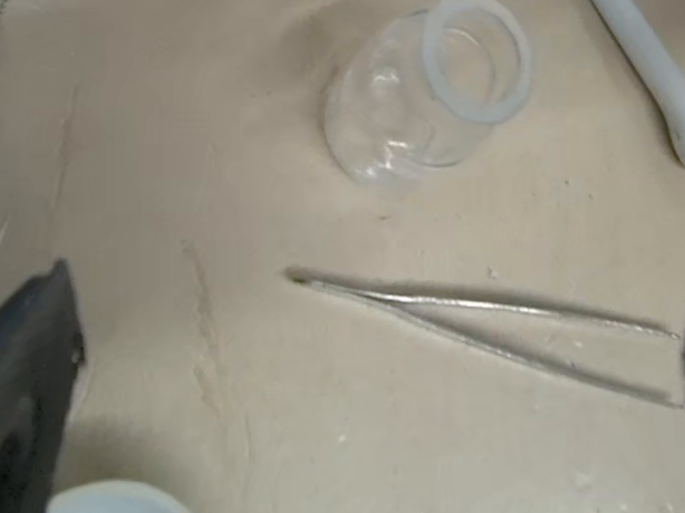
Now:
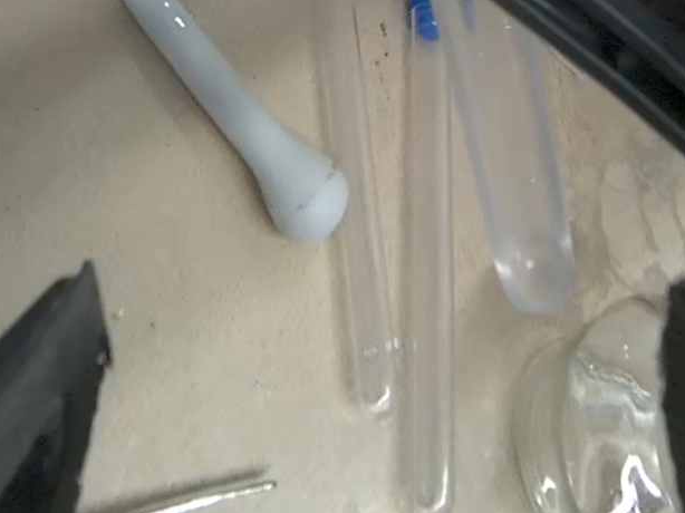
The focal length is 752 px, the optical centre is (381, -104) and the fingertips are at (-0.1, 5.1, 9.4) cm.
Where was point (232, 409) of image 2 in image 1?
[644, 277]
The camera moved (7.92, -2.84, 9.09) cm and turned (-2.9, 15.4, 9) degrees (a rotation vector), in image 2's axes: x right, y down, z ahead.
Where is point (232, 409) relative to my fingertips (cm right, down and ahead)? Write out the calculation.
Same point in image 1: (644, 277)
Lens distortion: small
With the camera's turn undone = (644, 277) rotated by (2.9, -15.4, -9) degrees = (477, 182)
Disparity in x = 477 - 232 = 245 px
Pixels from centre = 477 - 381 = 96 px
Depth = (focal length * move right - pixels from centre * move ahead) / disparity = (752 * 7.92 - 96 * 9.09) / 245 = (5955.84 - 872.64) / 245 = 5083.2 / 245 = 20.7 cm
Right of the camera: about -4.1 cm
Down from the camera: about 13.2 cm
From the fingertips = (right, down, depth) - fingertips = (-4.1, 13.2, 20.7) - (-0.1, 5.1, 9.4) = (-4.0, 8.1, 11.3) cm
If I closed now, would that point be between the fingertips? no
